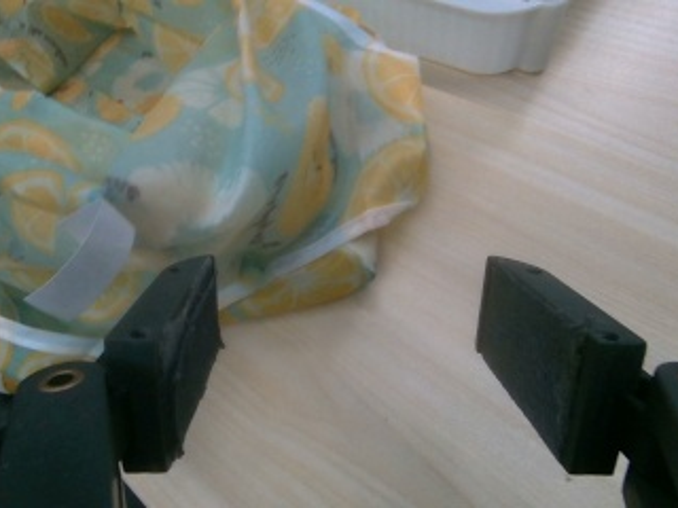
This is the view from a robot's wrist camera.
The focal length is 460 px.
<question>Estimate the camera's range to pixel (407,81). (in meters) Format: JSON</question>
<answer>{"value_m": 0.187}</answer>
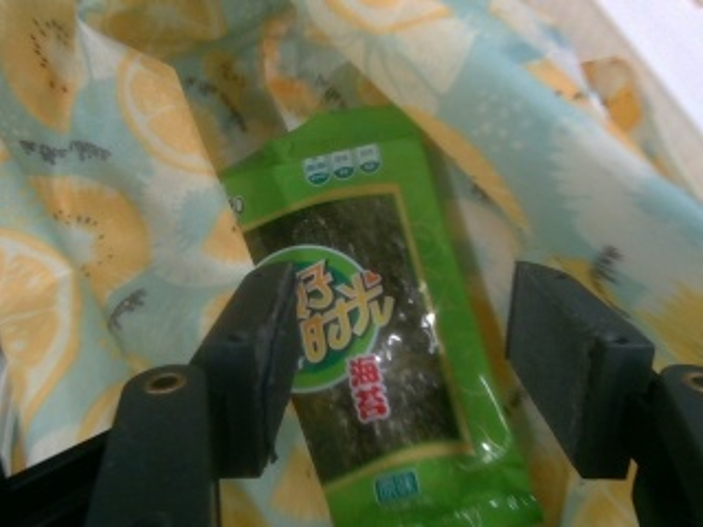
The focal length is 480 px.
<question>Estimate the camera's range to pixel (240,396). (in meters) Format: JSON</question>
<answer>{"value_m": 0.072}</answer>
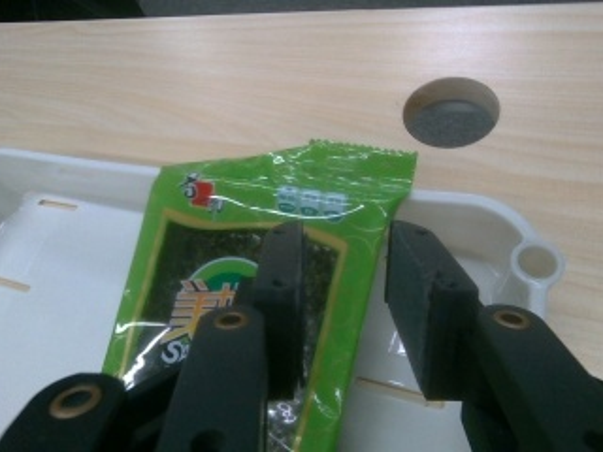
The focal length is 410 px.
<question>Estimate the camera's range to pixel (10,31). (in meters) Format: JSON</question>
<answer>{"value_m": 0.414}</answer>
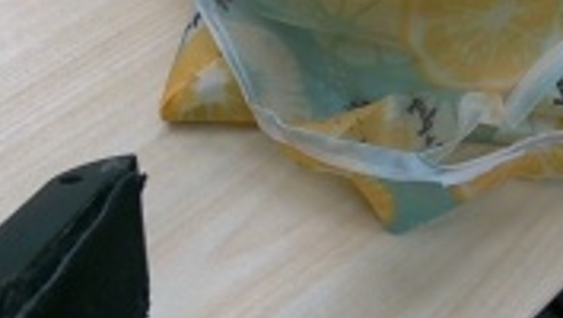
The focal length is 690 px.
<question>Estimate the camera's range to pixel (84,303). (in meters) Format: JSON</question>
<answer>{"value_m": 0.084}</answer>
